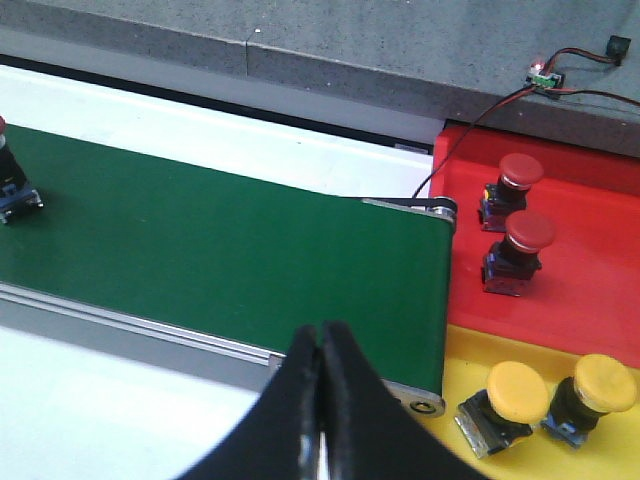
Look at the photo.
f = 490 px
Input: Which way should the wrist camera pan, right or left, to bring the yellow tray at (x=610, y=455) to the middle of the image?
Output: right
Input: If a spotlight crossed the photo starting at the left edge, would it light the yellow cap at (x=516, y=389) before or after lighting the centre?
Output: after
